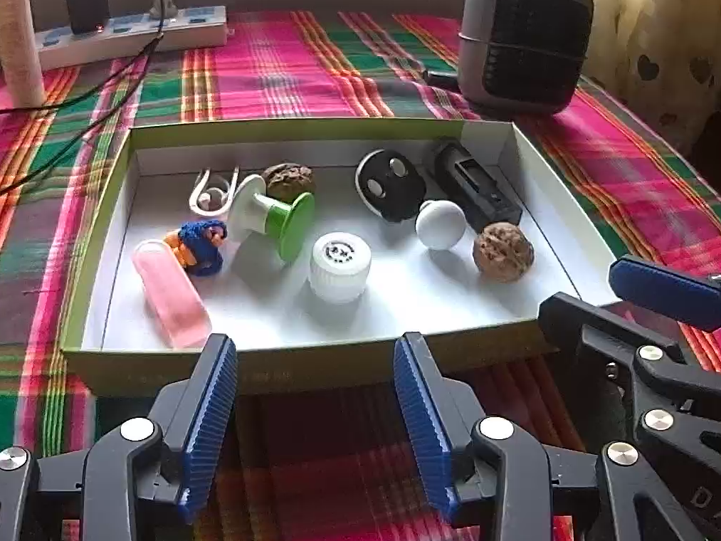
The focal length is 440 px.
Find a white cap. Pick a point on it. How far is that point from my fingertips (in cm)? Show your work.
Where the fingertips would meet: at (313, 347), depth ≈ 13.1 cm
White cap: at (341, 264), depth ≈ 18.7 cm
Ahead = object depth - fingertip depth = 18.7 - 13.1 = 5.6 cm
Right of the fingertips ≈ 1.2 cm
Down from the fingertips ≈ -2.1 cm
Straight-line distance = √(ahead² + right² + down²) = √(5.6² + 1.2² + (-2.1)²) = 6.1 cm
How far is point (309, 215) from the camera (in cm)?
20.6
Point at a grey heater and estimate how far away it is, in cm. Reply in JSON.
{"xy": [526, 35], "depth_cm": 29.5}
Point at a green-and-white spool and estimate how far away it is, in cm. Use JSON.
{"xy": [277, 216], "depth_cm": 19.5}
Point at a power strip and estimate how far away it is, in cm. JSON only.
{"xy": [134, 35], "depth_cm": 38.3}
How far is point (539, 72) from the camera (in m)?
0.314
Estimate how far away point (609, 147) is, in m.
0.332
